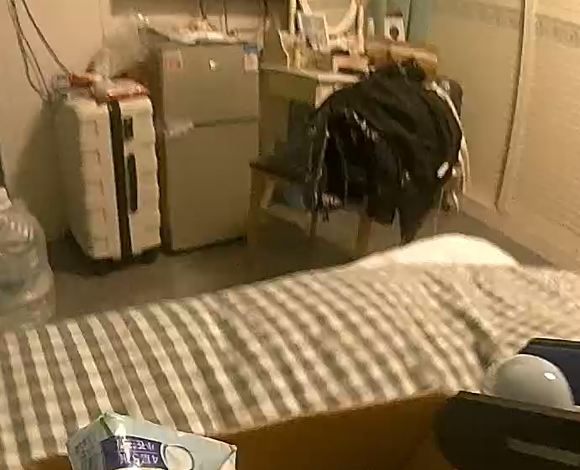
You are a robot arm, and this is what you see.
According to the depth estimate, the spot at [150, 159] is 1.7 m from the camera.
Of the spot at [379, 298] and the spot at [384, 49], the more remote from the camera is the spot at [384, 49].
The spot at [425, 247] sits 0.8 m from the camera.
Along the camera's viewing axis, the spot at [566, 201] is 2.3 m out.
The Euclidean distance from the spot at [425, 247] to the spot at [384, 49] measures 1.7 m.
